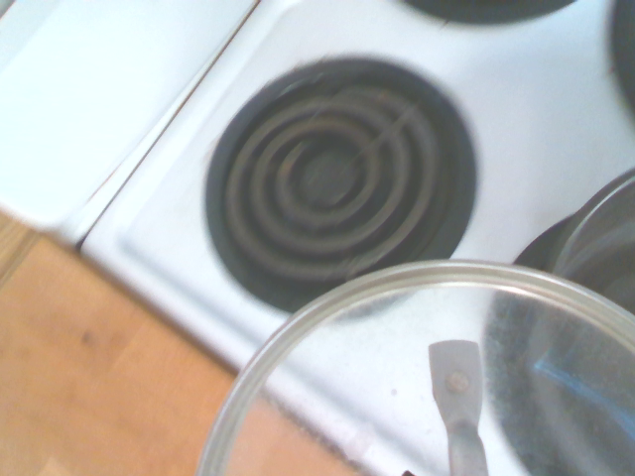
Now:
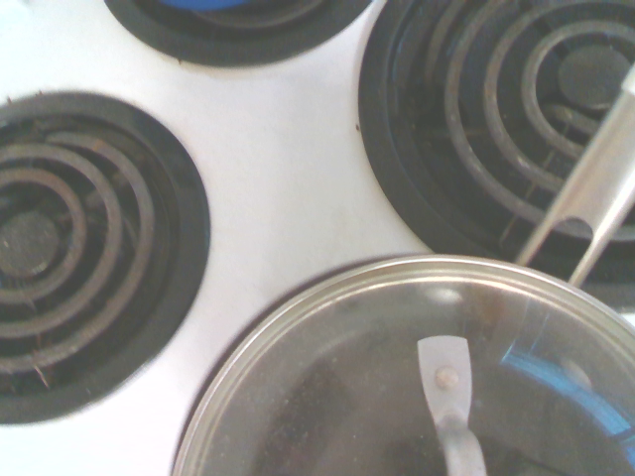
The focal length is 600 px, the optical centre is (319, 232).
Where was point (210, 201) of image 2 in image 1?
[479, 140]
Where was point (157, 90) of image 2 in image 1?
[424, 50]
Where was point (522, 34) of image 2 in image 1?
out of view
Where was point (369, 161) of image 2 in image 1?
[627, 99]
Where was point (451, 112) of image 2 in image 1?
out of view
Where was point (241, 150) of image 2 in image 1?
[504, 96]
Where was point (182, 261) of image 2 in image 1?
[460, 188]
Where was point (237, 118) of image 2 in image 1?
[498, 69]
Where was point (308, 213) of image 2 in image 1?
[570, 147]
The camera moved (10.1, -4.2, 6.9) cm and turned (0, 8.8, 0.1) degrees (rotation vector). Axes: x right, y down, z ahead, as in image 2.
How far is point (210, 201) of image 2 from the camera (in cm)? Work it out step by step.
In image 1: (479, 140)
Lens distortion: small
Corrected for the turn = (479, 140) rotated by (0, -8.8, -0.1) degrees = (383, 142)
Parallax in x = 383 − 210 = 173 px
Pixels from centre = 383 − 319 = 64 px
Depth = (focal length × move right − pixels from centre × move ahead) / parallax = (600 × 10.1 − 64 × 6.9) / 173 = (6060 − 441.6) / 173 = 5618.4 / 173 = 32.5 cm
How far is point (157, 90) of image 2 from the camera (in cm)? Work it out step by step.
In image 1: (424, 50)
Lens distortion: small
Corrected for the turn = (424, 50) rotated by (0, -8.8, -0.1) degrees = (330, 53)
Parallax in x = 330 − 157 = 173 px
Pixels from centre = 330 − 319 = 11 px
Depth = (focal length × move right − pixels from centre × move ahead) / parallax = (600 × 10.1 − 11 × 6.9) / 173 = (6060 − 75.9) / 173 = 5984.1 / 173 = 34.6 cm
